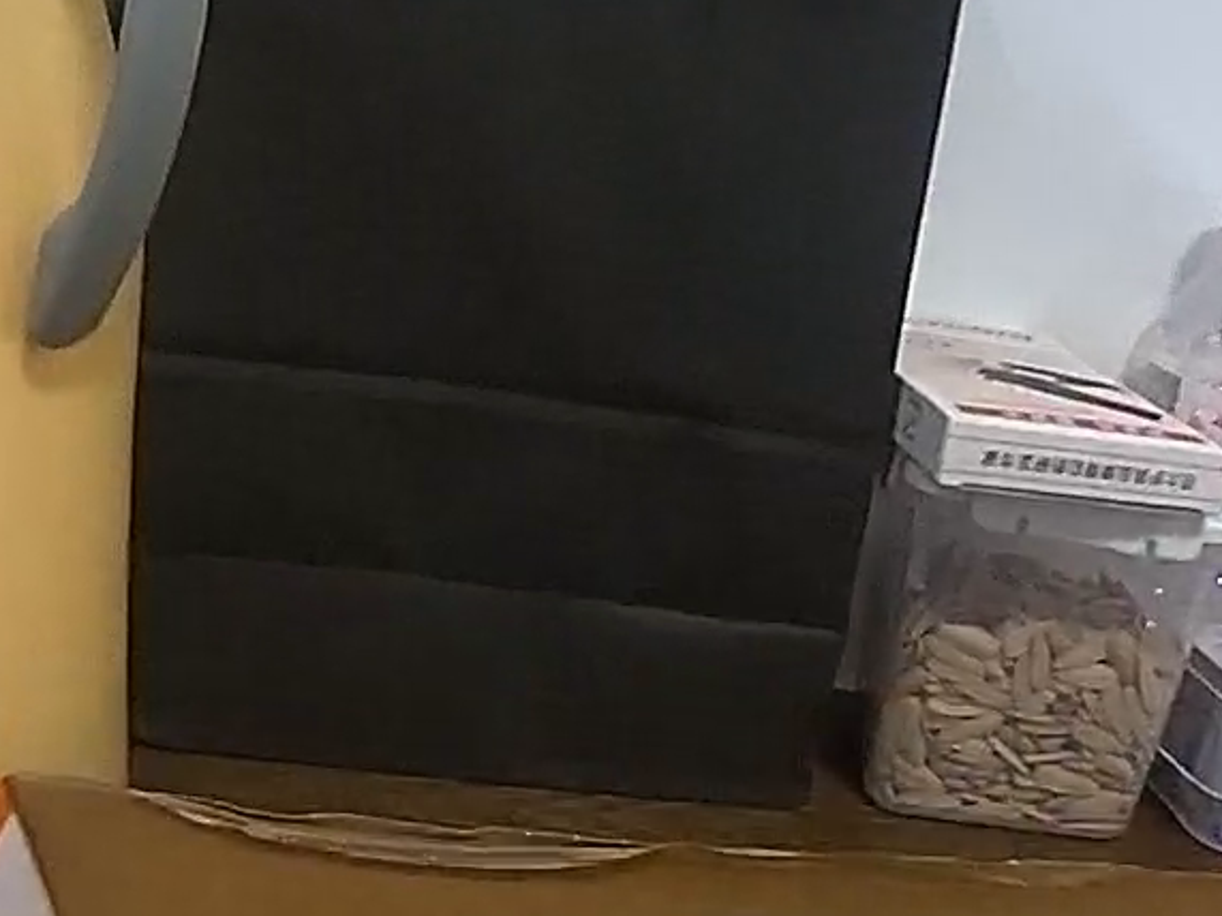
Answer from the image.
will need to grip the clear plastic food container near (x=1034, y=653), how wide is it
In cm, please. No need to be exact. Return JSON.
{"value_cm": 10}
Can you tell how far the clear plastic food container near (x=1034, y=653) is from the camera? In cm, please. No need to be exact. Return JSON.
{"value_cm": 52}
